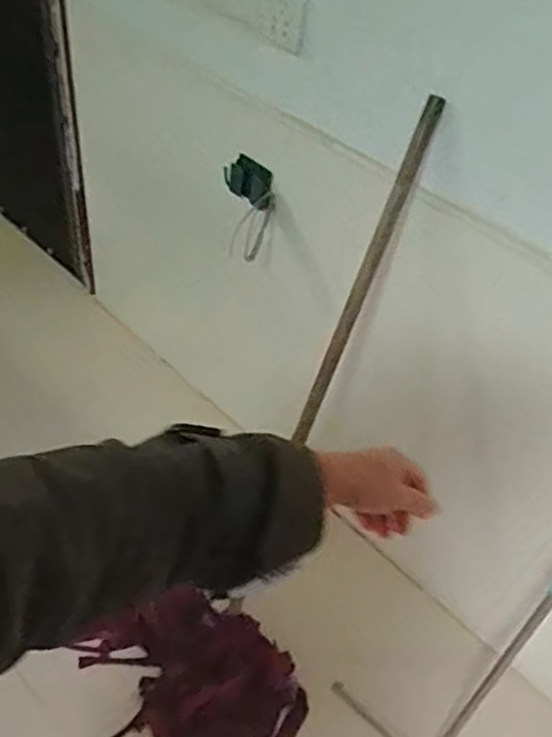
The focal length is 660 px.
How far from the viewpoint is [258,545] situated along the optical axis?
0.42 meters

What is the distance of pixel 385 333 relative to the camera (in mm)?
1262

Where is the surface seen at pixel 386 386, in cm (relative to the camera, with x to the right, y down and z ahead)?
(21.9, 3.6, 132.0)

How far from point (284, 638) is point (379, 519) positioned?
886 millimetres

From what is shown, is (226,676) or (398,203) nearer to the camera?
(398,203)

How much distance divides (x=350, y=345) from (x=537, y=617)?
567mm

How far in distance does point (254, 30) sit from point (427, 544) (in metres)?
1.06

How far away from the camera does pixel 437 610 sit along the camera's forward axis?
1.40 meters

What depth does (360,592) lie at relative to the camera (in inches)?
55.41

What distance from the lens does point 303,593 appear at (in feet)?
4.59

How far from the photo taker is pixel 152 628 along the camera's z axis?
1358 millimetres

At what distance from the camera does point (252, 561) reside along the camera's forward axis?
424 millimetres

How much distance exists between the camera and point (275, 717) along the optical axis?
128.7 centimetres

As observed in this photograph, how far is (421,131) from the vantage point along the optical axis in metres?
1.00

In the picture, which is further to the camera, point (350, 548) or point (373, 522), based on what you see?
point (350, 548)

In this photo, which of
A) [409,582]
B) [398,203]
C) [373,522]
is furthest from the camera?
[409,582]

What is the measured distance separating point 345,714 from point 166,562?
3.602 feet

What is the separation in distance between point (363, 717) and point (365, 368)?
0.69m

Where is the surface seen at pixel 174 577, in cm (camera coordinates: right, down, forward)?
(-6.2, 12.8, 40.1)

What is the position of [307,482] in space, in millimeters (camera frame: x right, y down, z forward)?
(21, 75, 435)

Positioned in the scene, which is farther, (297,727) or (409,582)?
(409,582)

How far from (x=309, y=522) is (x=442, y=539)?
1.04 metres

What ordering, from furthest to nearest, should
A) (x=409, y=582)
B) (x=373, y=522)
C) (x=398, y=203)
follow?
1. (x=409, y=582)
2. (x=398, y=203)
3. (x=373, y=522)
